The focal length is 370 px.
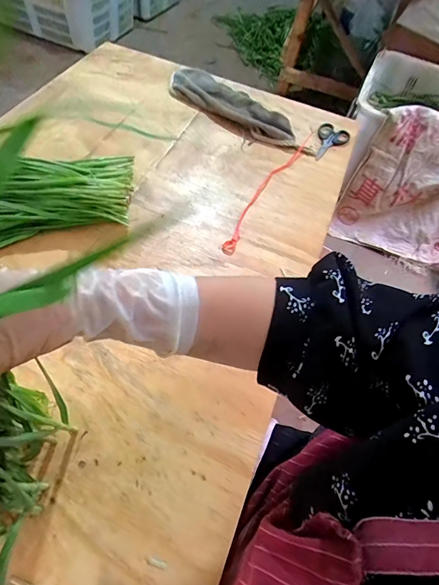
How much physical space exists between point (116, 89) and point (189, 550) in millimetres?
795

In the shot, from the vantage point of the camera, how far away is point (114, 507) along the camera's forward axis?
35.9 centimetres

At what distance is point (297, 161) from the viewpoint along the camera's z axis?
0.70 meters

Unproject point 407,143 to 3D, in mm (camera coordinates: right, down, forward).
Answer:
(593, -472, 1177)

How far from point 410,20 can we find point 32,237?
1784 millimetres

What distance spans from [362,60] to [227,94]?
3.929 feet

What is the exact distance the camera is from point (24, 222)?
0.51 meters

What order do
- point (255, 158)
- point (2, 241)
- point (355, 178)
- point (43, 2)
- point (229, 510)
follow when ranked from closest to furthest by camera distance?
point (229, 510) < point (2, 241) < point (255, 158) < point (355, 178) < point (43, 2)

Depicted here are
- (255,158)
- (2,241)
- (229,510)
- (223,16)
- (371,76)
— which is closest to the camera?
(229,510)

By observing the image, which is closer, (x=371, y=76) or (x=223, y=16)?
(x=371, y=76)

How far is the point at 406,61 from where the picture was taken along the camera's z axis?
62.14 inches

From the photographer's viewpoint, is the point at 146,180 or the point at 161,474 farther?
the point at 146,180

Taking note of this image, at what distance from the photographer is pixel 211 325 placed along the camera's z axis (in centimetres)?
25.7

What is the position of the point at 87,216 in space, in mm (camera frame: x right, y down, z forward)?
(-185, -107, 524)

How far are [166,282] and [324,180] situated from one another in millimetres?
531

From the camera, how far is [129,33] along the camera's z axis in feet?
6.94

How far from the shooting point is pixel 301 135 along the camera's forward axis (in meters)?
0.77

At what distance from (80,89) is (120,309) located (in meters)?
0.69

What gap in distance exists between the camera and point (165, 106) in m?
0.75

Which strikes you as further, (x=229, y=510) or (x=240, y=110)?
(x=240, y=110)

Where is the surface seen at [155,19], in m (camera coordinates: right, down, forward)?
(-0.386, -1.653, 2.256)

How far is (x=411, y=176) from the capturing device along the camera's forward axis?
4.001ft

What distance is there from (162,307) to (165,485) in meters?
0.24
